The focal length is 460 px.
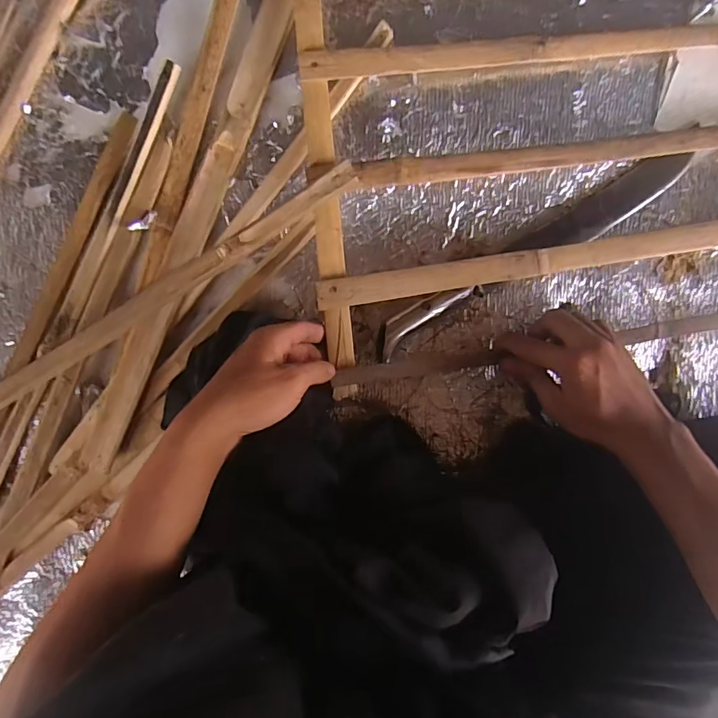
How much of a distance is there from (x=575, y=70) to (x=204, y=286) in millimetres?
419

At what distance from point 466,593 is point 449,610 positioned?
18 mm

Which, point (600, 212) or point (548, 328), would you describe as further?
point (600, 212)

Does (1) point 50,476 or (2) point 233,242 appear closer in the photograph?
(2) point 233,242

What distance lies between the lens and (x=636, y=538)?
395 mm

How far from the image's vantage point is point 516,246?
48.1 centimetres

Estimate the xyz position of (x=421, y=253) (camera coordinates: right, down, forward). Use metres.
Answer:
(0.066, -0.108, 0.485)

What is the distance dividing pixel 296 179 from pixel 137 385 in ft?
0.822

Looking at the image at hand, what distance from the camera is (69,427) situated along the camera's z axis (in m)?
0.471

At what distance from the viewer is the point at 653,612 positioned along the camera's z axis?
371 mm

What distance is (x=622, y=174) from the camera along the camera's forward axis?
0.475 meters

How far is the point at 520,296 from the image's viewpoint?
0.481m

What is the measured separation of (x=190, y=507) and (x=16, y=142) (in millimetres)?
382

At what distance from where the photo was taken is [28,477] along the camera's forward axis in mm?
461

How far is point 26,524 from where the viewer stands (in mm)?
464

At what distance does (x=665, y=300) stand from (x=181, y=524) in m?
0.517

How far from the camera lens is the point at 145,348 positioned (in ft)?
1.494

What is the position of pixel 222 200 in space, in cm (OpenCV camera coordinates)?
(-12.9, -14.9, 45.8)

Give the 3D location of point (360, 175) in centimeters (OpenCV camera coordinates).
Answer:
(0.3, -16.1, 42.1)

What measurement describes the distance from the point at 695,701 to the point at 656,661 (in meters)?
0.040

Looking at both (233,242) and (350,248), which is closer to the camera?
(233,242)
